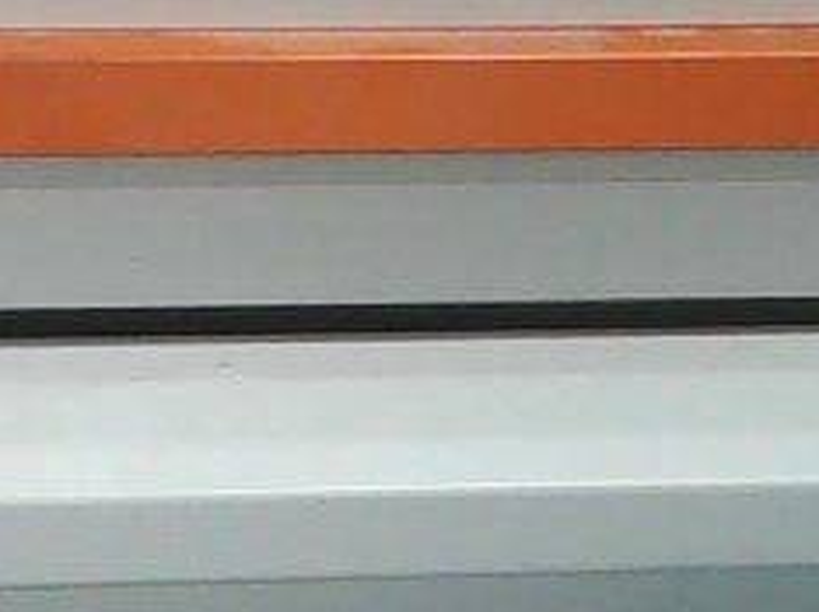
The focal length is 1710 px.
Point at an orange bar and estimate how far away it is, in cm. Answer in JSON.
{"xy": [722, 85], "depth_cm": 35.0}
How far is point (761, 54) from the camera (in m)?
0.349
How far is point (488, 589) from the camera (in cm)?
34.9
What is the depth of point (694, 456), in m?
0.343
